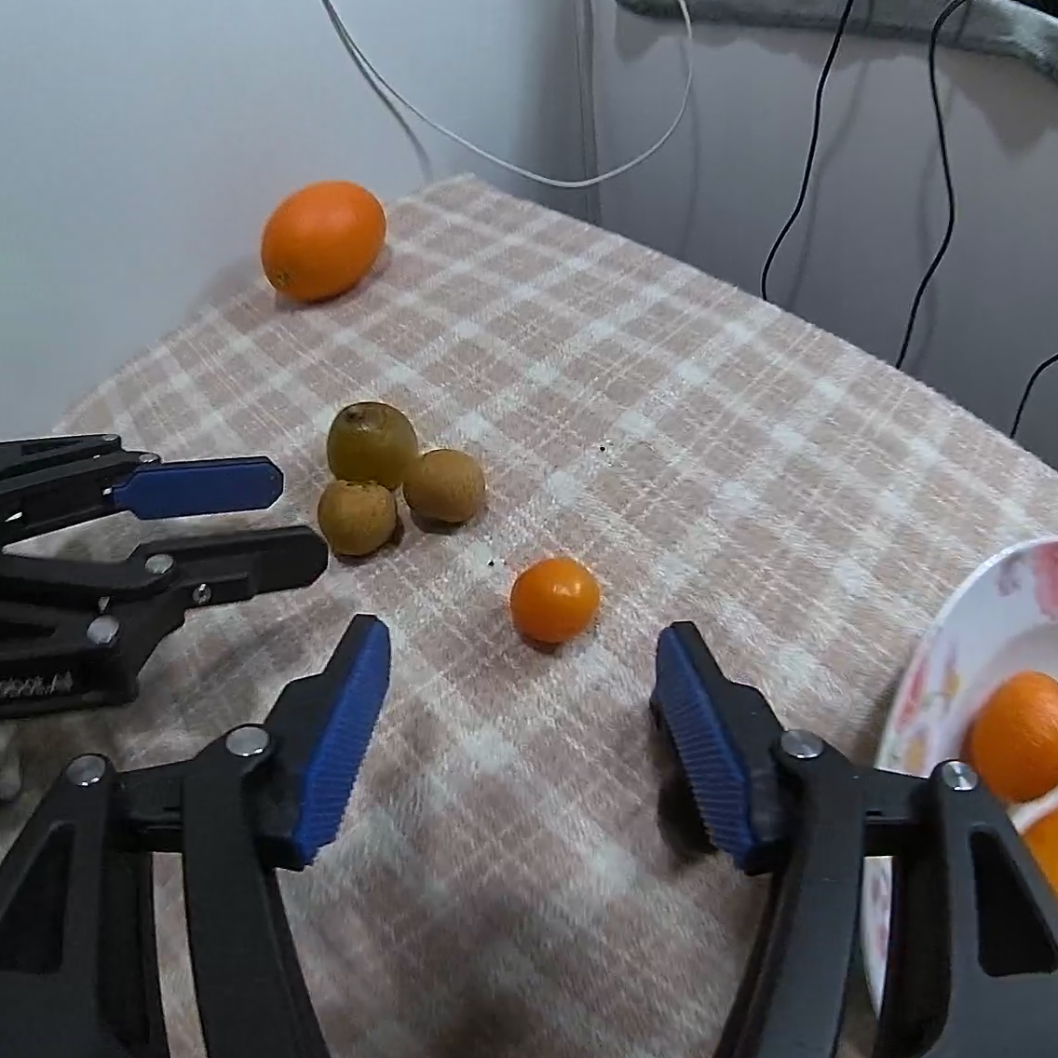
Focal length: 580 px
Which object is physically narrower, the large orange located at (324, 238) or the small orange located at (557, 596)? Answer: small orange
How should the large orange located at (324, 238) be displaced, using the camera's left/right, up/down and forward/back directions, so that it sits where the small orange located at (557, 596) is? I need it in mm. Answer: 110 to the right, 157 down, 115 back
